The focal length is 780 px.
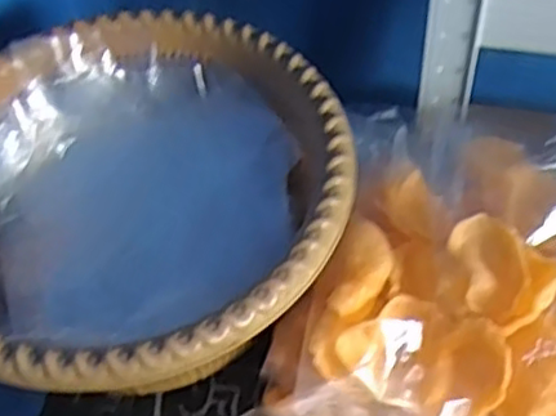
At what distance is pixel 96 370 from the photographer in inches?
15.03

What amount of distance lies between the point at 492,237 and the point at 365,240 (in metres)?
0.069

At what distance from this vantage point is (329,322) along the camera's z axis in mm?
421

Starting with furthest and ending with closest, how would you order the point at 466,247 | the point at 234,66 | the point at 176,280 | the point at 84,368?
the point at 234,66 > the point at 176,280 > the point at 466,247 > the point at 84,368

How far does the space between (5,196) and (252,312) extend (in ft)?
0.732

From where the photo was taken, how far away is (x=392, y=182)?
0.472 meters

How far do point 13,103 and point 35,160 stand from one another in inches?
1.57

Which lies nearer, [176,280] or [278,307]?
[278,307]

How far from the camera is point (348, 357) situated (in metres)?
0.417

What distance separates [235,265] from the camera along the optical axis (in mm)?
481

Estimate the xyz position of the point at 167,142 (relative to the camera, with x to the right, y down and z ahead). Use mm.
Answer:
(-75, -45, 534)

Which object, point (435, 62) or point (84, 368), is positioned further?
point (435, 62)

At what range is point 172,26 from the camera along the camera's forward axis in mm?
531

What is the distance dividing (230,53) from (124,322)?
192 mm

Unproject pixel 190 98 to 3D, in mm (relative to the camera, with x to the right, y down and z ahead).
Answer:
(-60, -76, 544)

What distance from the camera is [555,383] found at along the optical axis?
0.396 meters

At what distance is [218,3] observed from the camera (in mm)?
907

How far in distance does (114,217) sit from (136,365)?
5.91 inches

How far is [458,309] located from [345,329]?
0.063 metres

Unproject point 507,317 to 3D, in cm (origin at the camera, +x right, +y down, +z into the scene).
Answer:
(12.2, 5.8, 41.1)

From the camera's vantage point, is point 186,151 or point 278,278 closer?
point 278,278

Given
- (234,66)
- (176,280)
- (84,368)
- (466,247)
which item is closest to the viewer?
(84,368)

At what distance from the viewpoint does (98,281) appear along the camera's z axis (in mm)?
474
